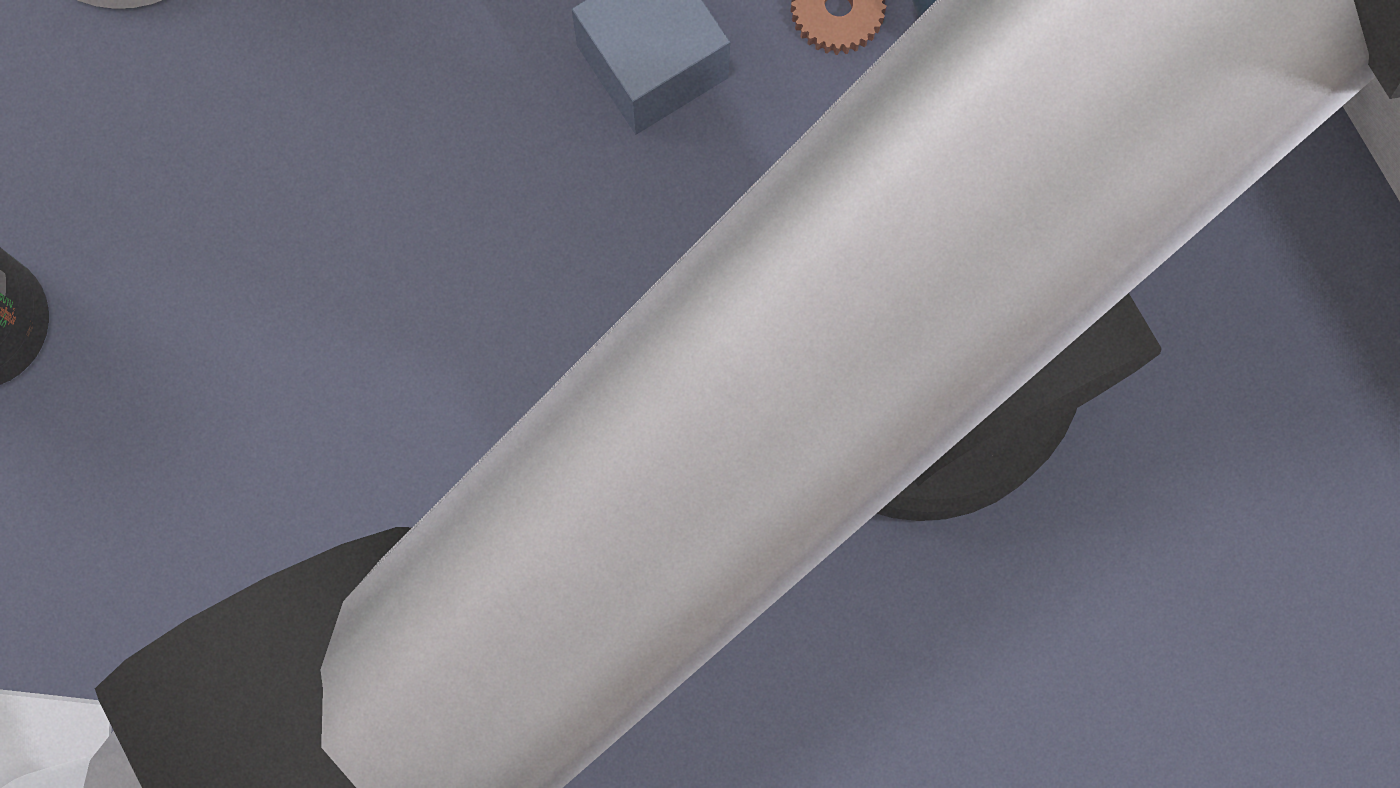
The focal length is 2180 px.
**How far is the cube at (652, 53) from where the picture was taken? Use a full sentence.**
The distance between the lens and the cube at (652, 53) is 80.2 cm.

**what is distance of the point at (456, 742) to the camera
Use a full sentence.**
In this image, the depth of the point at (456, 742) is roughly 47.2 cm.

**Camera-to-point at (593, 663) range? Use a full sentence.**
The range from the camera to the point at (593, 663) is 45.8 cm.

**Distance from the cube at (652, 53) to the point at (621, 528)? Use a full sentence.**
The segment joining the point at (621, 528) and the cube at (652, 53) has a length of 39.1 cm.

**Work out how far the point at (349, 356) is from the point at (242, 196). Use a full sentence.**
The actual distance between the point at (349, 356) and the point at (242, 196) is close to 7.6 cm.

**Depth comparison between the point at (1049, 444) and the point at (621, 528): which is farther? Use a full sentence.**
Of the point at (1049, 444) and the point at (621, 528), the one with the larger depth is the point at (1049, 444).

